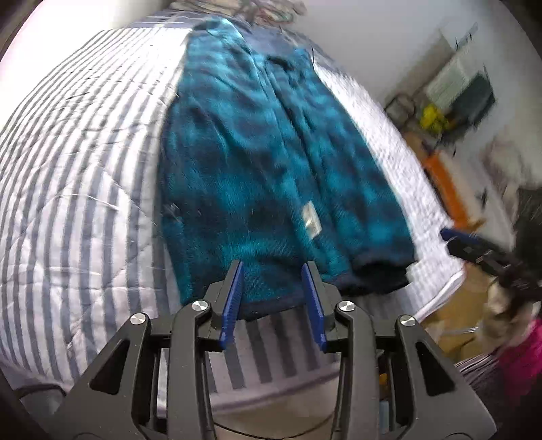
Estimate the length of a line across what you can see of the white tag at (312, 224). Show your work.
True span ≈ 3.2 cm
Endpoints: (306, 204), (316, 236)
Span in the image = √((316 − 306)² + (236 − 204)²) = 34 px
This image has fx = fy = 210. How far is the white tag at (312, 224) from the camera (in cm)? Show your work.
Depth = focal length × true span / span in the image = 210 × 3.2 / 34 = 19.8 cm
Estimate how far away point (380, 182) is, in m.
0.268
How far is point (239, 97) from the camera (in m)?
0.214
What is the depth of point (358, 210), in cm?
23.1
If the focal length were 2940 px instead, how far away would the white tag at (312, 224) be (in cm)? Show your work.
Depth = focal length × true span / span in the image = 2940 × 3.2 / 34 = 276.7 cm
